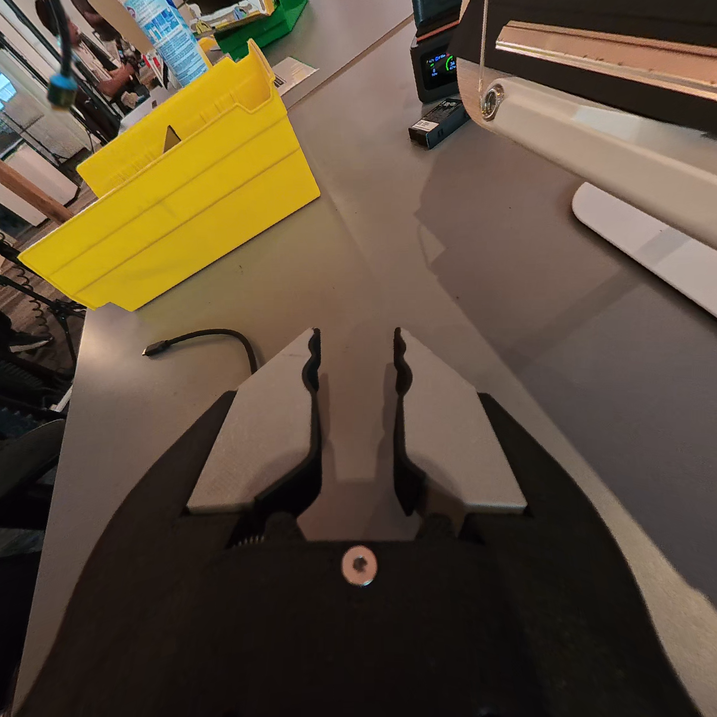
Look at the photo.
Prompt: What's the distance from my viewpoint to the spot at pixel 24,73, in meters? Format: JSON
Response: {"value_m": 4.173}

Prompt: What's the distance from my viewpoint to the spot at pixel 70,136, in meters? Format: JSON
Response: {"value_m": 4.745}

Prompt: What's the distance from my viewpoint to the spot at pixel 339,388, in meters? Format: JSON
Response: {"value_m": 0.198}

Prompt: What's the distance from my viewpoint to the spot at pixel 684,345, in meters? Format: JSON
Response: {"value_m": 0.137}

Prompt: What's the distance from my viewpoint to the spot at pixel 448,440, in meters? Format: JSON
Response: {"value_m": 0.077}

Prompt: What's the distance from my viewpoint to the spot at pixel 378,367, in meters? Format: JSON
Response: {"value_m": 0.193}

